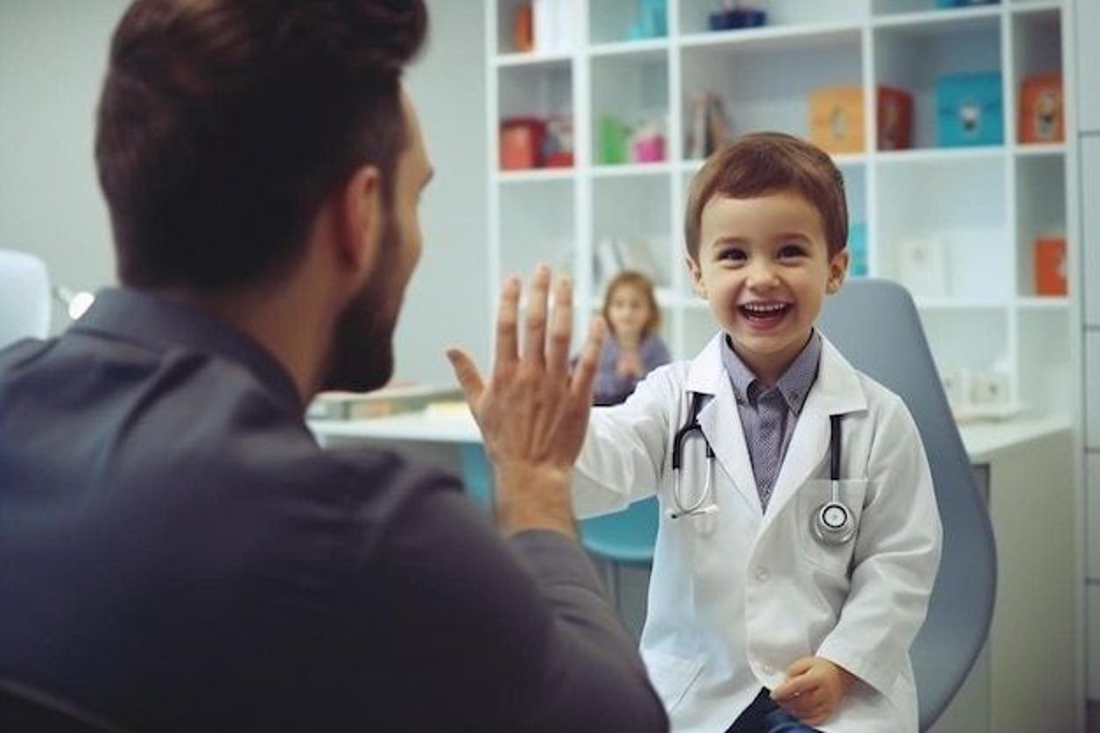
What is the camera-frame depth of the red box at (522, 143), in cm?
543.4
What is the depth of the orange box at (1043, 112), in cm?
438.3
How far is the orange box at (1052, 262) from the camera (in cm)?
442.2
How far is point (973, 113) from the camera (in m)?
4.594
